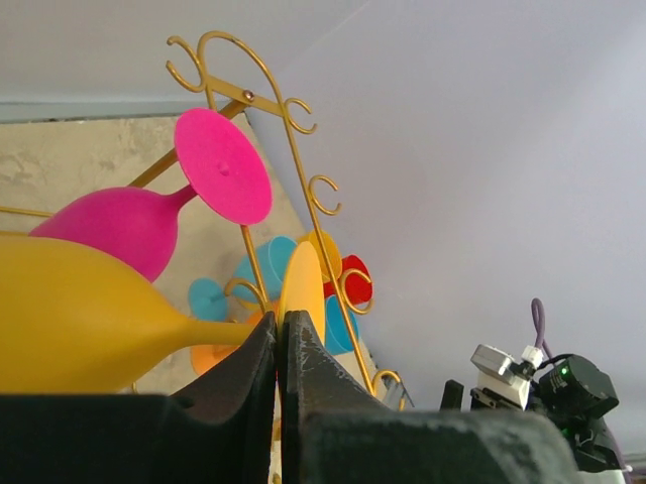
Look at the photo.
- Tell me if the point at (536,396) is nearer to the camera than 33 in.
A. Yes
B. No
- A
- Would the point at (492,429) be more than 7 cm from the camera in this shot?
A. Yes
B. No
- B
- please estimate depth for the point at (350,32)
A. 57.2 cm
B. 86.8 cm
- B
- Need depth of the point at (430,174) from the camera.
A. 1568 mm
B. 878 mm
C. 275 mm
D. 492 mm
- B
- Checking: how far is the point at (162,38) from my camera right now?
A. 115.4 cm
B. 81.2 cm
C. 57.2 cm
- C
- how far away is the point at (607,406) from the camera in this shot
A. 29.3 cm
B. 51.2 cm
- B
